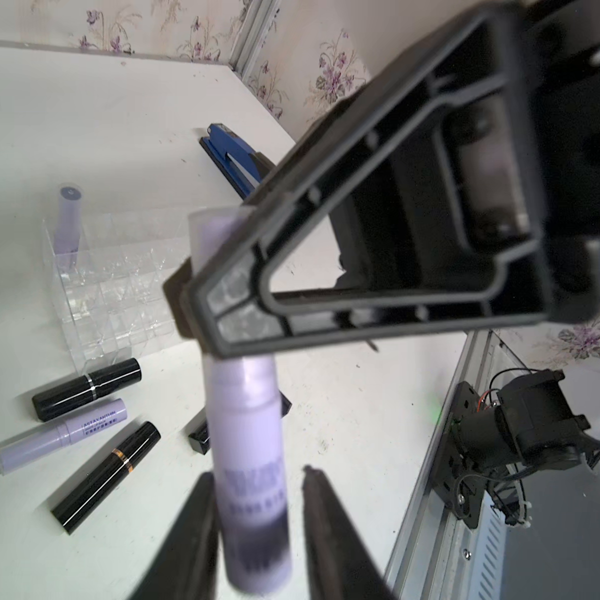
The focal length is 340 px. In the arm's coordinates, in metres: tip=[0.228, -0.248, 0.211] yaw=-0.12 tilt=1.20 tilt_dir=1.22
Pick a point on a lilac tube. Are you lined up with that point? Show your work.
Lilac tube: pixel (108, 411)
Where the gripper would land if lowered vertically: (115, 539)
Gap right in the picture ≈ -0.027 m
Gap up in the picture ≈ 0.075 m
Picture right, in the arm's axes = (cos(yaw), sin(yaw)) = (cos(-0.12), sin(-0.12)) = (0.993, -0.120)
Picture up, in the arm's axes = (-sin(yaw), cos(yaw)) = (0.120, 0.993)
Move = gap right * picture right + gap up * picture up = -0.027 * (0.993, -0.120) + 0.075 * (0.120, 0.993) = (-0.018, 0.078) m
Target = tip + move = (0.228, -0.248) + (-0.018, 0.078) = (0.210, -0.170) m
Distance to move = sqrt((-0.018)^2 + 0.078^2) = 0.080 m
Lined up (within 0.02 m)? 0.080 >= 0.02, so no
